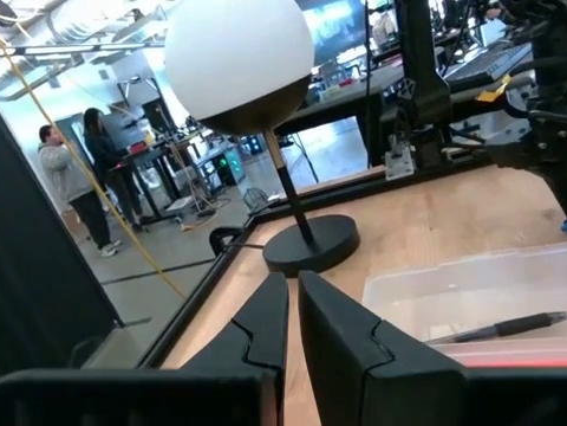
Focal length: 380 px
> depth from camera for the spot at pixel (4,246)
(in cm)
193.6 cm, roughly.
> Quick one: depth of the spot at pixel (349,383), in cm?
I'd say 6.8 cm.
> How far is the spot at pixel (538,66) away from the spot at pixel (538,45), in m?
Around 0.019 m, point to point.
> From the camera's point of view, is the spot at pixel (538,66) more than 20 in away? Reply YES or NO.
NO
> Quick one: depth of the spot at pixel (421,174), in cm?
It's about 72.4 cm away.
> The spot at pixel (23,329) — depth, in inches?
It's about 75.5 in away.
